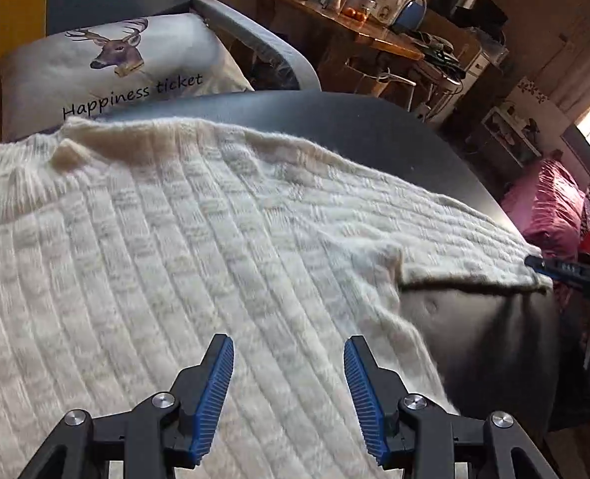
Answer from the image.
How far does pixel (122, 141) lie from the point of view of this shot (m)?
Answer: 0.185 meters
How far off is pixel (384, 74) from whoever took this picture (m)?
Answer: 0.819 meters
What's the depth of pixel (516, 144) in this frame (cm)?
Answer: 164.1 centimeters
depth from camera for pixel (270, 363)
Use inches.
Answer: 5.5 inches
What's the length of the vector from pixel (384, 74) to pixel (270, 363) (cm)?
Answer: 93.2 centimeters
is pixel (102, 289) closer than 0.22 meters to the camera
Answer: Yes
